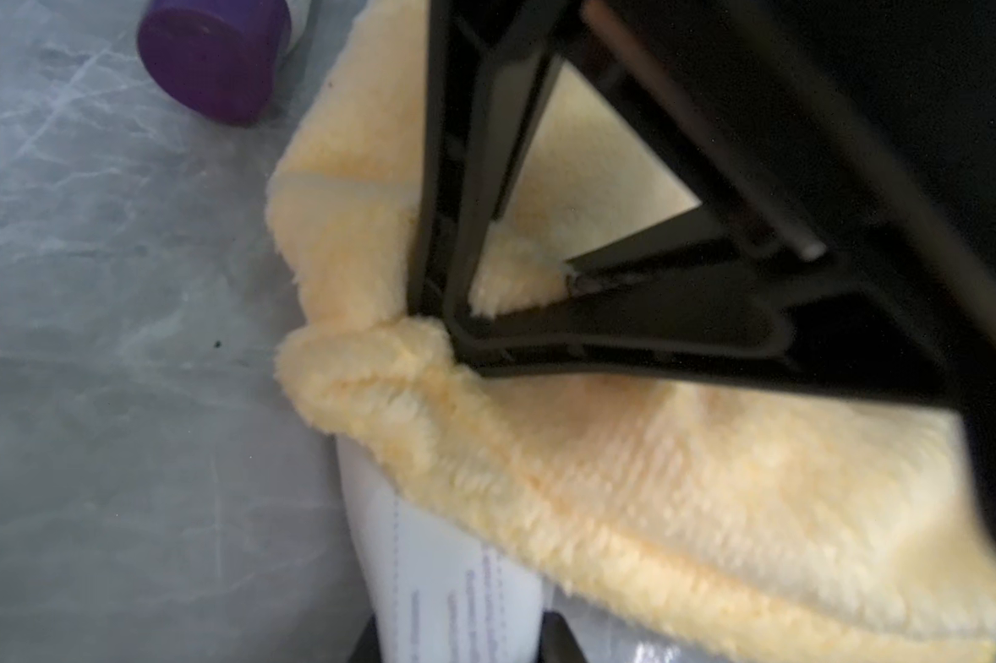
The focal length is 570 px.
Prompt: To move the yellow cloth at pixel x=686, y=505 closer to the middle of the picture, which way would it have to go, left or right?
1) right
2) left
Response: 2

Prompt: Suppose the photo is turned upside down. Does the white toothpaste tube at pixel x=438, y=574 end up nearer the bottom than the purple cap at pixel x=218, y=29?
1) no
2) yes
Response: 1

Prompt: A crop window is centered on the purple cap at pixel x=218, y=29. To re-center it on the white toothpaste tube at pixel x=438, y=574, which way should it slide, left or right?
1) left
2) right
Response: 2

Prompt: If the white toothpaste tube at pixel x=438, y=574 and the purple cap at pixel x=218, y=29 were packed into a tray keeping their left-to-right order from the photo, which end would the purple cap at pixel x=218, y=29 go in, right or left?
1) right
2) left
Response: 2

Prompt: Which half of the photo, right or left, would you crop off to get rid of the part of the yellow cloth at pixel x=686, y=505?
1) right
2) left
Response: 1

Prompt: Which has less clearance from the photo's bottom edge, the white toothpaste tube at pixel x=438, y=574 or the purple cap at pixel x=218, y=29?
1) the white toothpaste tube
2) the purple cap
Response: 1

